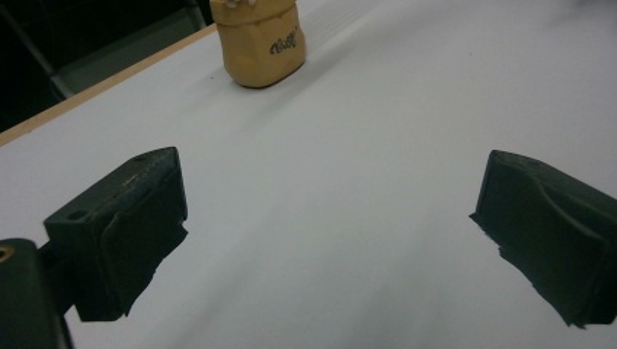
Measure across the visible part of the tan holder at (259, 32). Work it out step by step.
Actual size: about 7.3 cm
Opposite edges: (223, 47), (299, 28)
Apparent size = sqrt((299 - 223)^2 + (47 - 28)^2) = 78 px
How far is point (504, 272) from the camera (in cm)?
14.0
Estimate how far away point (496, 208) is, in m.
0.08
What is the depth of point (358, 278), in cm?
15.1
